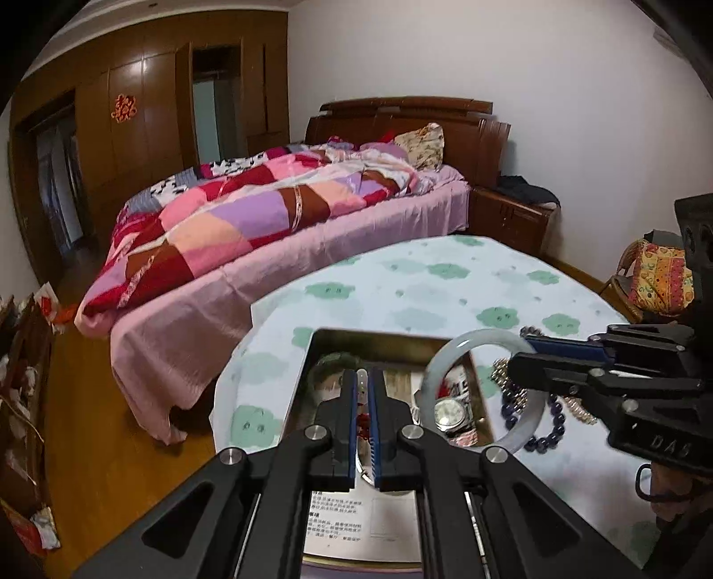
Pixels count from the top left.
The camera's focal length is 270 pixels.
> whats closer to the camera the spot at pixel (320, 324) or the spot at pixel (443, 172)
Should be the spot at pixel (320, 324).
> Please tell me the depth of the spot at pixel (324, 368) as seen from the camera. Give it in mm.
I'd say 257 mm.
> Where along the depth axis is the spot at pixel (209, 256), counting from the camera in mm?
705 mm from the camera.
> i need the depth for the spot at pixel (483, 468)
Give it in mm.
About 61 mm.
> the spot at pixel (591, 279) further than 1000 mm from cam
Yep.
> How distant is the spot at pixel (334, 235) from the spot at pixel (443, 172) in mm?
Approximately 1052 mm.
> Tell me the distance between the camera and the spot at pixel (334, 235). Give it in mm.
Around 956 mm.
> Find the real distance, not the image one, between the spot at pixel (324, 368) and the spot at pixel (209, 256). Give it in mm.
636 mm or so.
